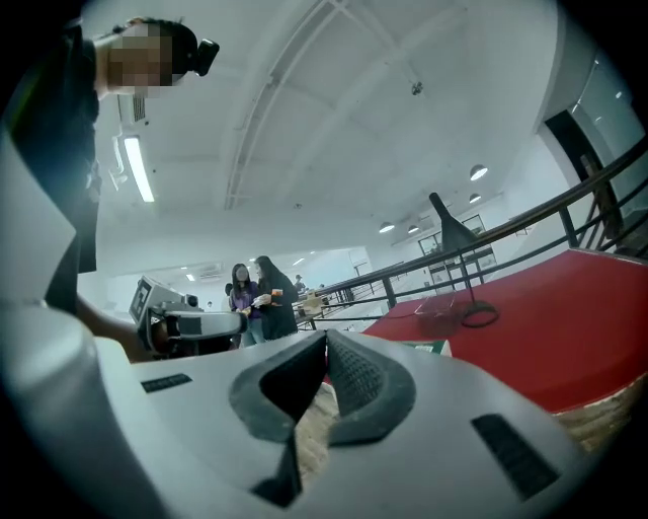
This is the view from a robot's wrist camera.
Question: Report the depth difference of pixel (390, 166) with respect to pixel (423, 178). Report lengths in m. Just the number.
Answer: -0.66

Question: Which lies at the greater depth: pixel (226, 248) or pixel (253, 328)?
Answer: pixel (226, 248)

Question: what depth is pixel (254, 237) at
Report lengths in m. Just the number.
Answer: 4.02

